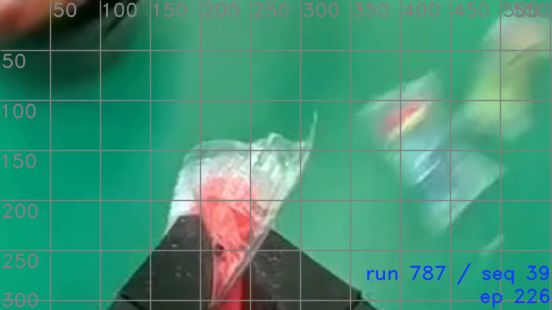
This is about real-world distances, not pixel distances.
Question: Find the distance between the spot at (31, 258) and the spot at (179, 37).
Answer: Roughly 0.144 m

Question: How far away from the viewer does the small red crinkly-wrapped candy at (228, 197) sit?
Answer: Roughly 0.108 m

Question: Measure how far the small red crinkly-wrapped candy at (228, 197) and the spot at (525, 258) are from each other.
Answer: Roughly 0.270 m

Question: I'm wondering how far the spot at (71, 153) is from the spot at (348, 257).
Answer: Roughly 0.153 m

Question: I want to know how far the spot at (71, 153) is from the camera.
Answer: Roughly 0.320 m

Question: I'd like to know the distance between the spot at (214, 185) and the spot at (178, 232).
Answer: Roughly 0.016 m

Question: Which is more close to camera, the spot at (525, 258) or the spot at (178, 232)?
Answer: The spot at (178, 232)

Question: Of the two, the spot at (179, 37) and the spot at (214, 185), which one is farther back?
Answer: The spot at (179, 37)

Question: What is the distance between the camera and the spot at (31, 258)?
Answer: Roughly 0.305 m

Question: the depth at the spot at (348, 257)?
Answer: Roughly 0.328 m

